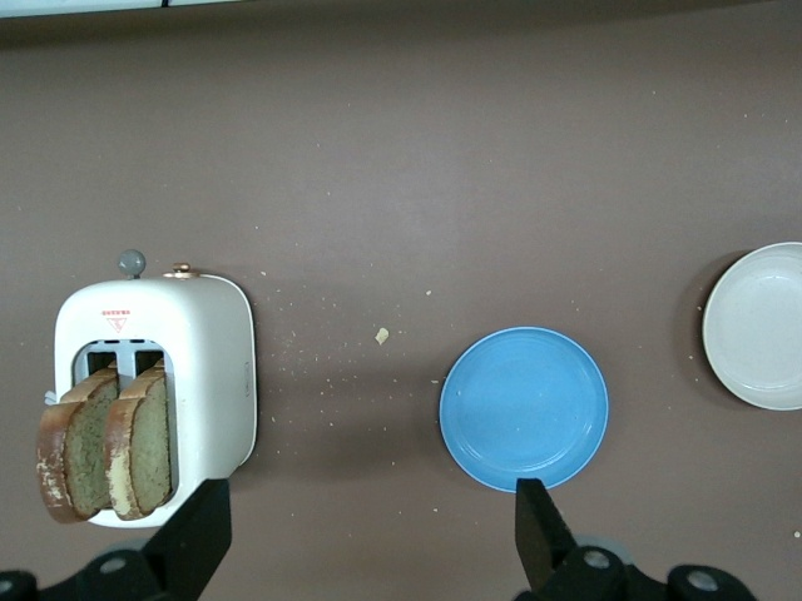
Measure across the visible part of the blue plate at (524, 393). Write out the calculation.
True size ≈ 19.6 cm
Edge pixels: (440, 409), (607, 409)
Size in pixels = 607 − 440 = 167 px
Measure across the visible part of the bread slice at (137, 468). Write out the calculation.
True size ≈ 10.5 cm
Edge pixels: (134, 381), (140, 517)
Size in pixels = √((140 − 134)² + (517 − 381)²) = 136 px
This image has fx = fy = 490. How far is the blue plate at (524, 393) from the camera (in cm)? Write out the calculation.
Depth = focal length × true size ÷ size in pixels = 490 × 19.6 ÷ 167 = 57.5 cm
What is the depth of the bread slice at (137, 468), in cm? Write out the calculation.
Depth = focal length × true size ÷ size in pixels = 490 × 10.5 ÷ 136 = 37.8 cm
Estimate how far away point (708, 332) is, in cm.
56.7
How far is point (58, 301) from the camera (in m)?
0.572
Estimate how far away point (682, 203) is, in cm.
57.2
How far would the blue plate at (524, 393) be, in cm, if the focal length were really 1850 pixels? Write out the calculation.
Depth = focal length × true size ÷ size in pixels = 1850 × 19.6 ÷ 167 = 217.1 cm
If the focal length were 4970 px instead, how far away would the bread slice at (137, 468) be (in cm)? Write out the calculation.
Depth = focal length × true size ÷ size in pixels = 4970 × 10.5 ÷ 136 = 383.7 cm
